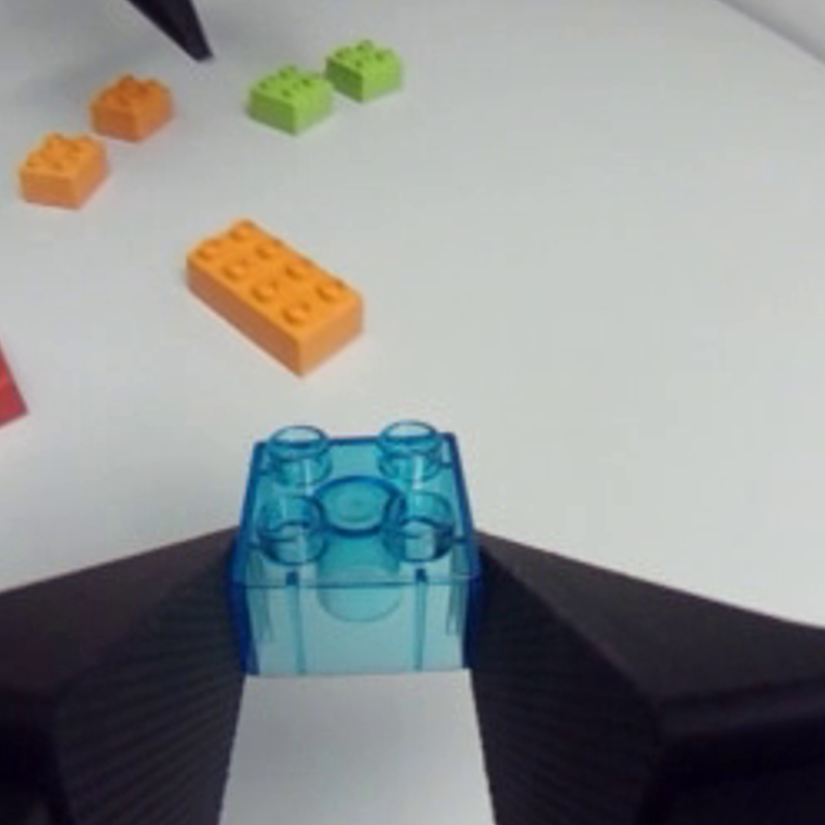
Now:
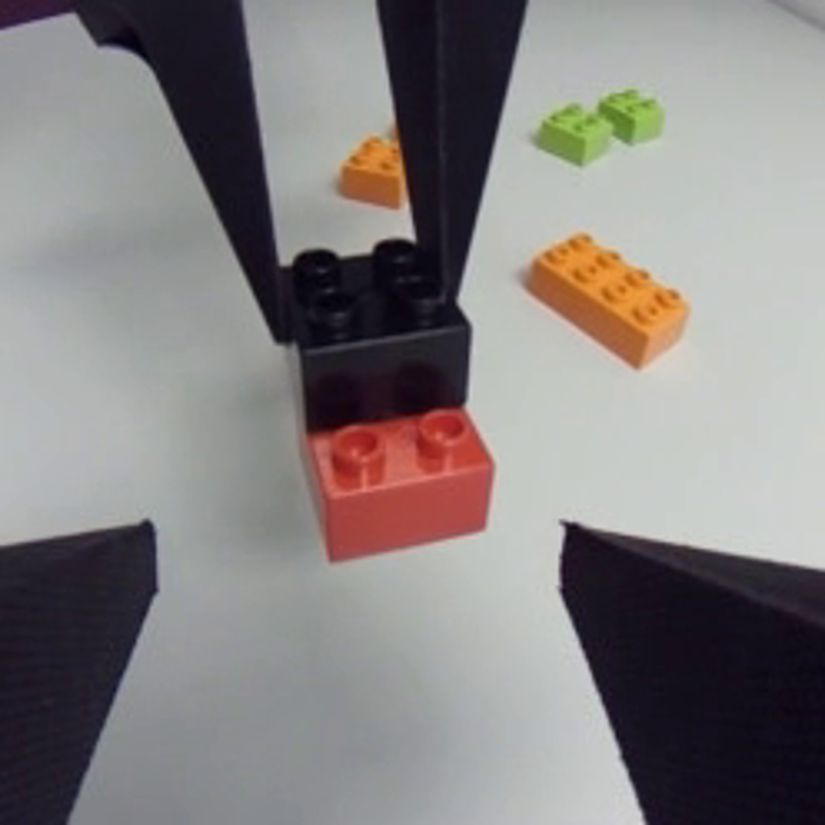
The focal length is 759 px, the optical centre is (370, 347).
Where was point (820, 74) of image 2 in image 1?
[623, 6]
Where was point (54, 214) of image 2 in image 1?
out of view
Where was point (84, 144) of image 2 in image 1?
out of view
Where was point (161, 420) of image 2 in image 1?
out of view
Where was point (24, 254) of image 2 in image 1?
out of view
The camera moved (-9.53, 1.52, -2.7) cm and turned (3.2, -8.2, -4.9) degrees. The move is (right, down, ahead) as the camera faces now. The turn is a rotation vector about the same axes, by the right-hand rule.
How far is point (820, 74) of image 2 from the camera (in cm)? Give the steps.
Same point in image 1: (623, 6)
Lens distortion: too large to triangulate
Depth ≈ 57.0 cm
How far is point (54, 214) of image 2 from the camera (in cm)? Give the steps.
Same point in image 1: out of view, so can't triangulate
Depth ≈ 37.6 cm
